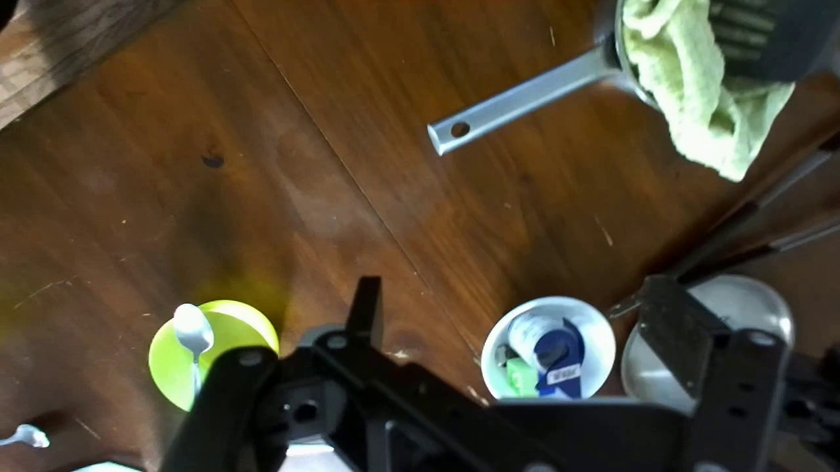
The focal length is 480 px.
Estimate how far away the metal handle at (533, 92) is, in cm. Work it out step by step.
True size ~ 15.1 cm
Edge pixels: (431, 140), (613, 56)
Size in pixels = sqrt((613 - 431)**2 + (140 - 56)**2) = 200 px
Distance = focal length * true size / size in pixels = 480 * 15.1 / 200 = 36.2 cm
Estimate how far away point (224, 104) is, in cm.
42.5
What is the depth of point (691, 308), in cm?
13.3
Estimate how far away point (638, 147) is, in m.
0.459
